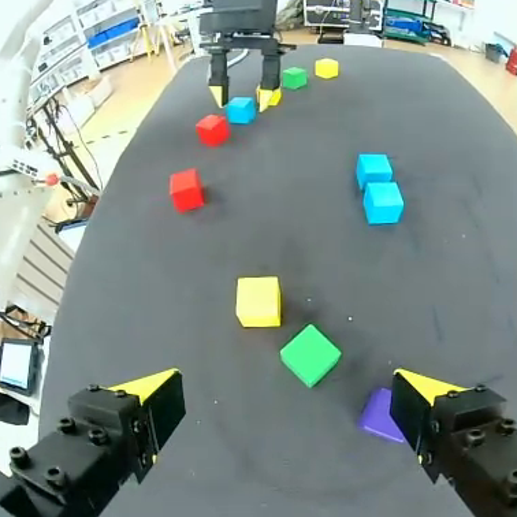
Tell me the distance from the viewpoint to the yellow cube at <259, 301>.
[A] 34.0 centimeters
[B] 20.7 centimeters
[B]
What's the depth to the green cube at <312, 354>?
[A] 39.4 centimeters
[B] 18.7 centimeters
[B]
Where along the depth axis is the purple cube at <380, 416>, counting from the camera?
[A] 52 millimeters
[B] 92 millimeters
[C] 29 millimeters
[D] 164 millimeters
[D]
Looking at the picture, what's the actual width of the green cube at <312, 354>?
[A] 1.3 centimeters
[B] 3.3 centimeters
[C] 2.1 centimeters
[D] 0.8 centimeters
[B]
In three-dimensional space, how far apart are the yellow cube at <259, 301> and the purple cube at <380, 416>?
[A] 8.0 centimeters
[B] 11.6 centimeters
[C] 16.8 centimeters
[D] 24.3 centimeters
[B]
